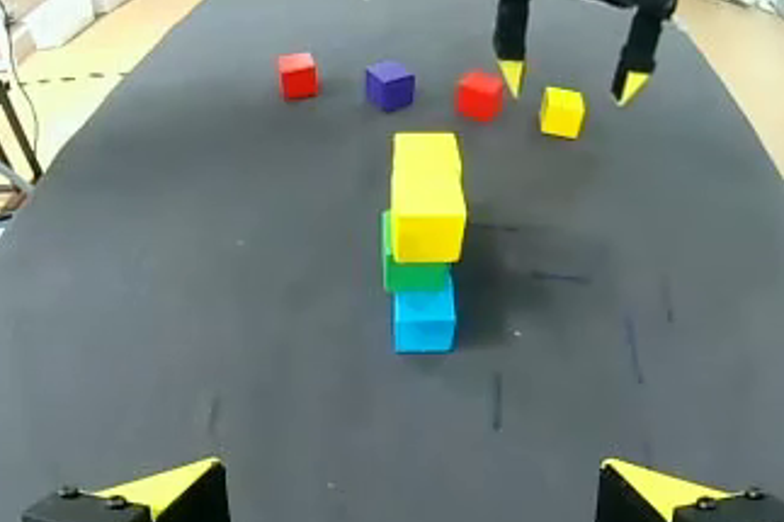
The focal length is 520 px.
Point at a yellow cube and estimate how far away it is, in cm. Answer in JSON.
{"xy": [428, 210], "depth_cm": 21.4}
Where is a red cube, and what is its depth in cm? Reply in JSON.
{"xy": [299, 74], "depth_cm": 40.3}
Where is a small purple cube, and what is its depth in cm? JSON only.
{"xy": [392, 81], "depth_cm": 39.0}
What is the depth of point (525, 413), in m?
0.256
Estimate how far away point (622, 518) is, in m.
0.093
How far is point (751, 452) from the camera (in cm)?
24.3
